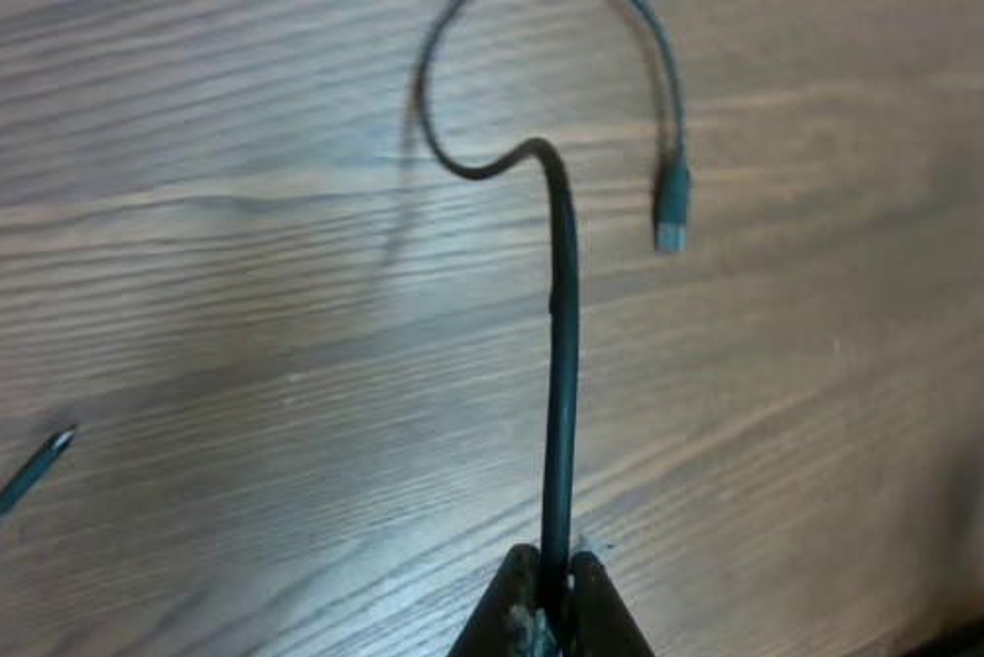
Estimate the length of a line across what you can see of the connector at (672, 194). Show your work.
Physical size ≈ 4.7 cm
Opposite edges: (668, 252), (676, 156)
Size in pixels = sqrt((676 - 668)^2 + (252 - 156)^2) = 96 px
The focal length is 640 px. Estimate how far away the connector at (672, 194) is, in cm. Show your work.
Distance from the camera = focal length * physical size / size in pixels = 640 * 4.7 / 96 = 31.3 cm
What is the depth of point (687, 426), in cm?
33.9
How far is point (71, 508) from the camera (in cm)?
24.9
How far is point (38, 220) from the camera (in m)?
0.231
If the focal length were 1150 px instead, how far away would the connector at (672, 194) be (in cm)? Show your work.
Distance from the camera = focal length * physical size / size in pixels = 1150 * 4.7 / 96 = 56.3 cm
